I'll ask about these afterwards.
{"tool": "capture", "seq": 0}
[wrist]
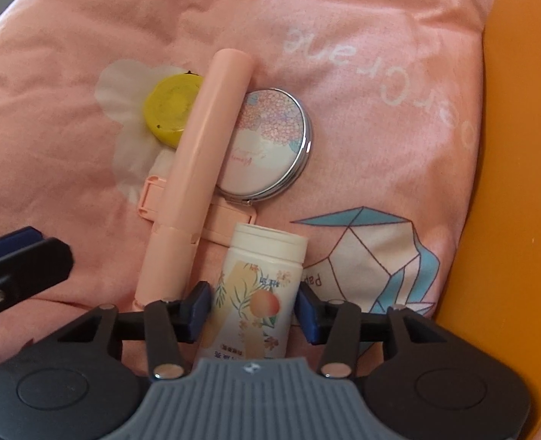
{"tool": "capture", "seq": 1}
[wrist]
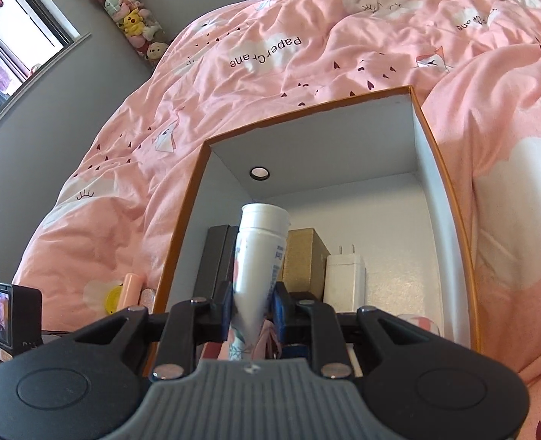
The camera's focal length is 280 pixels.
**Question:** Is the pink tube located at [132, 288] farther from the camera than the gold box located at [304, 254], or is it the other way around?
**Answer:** the pink tube

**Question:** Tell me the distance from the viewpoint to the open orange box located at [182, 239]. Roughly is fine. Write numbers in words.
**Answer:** two hundred thirty-seven millimetres

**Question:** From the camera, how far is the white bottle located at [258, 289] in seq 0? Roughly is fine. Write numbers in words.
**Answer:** one hundred twenty-one millimetres

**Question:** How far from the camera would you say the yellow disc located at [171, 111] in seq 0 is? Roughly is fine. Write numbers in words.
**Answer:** one hundred seventy-one millimetres

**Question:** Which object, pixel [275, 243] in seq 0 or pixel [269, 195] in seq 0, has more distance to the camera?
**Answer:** pixel [269, 195] in seq 0

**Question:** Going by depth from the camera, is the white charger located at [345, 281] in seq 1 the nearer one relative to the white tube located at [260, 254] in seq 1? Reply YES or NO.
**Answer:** NO

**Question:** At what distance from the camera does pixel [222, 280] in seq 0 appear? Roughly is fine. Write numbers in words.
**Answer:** one hundred twenty-seven millimetres

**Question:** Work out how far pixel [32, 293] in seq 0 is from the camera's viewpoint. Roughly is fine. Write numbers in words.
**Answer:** seventy-six millimetres

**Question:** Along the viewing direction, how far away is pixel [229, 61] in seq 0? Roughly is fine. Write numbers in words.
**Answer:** one hundred fifty-two millimetres

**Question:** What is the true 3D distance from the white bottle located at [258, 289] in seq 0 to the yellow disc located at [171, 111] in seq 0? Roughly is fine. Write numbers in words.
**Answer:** one hundred twenty-eight millimetres

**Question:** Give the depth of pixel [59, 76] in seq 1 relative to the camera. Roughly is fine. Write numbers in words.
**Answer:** one thousand two hundred thirty-six millimetres

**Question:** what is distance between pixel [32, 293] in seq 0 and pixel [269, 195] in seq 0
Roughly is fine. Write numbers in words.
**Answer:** one hundred twenty-six millimetres

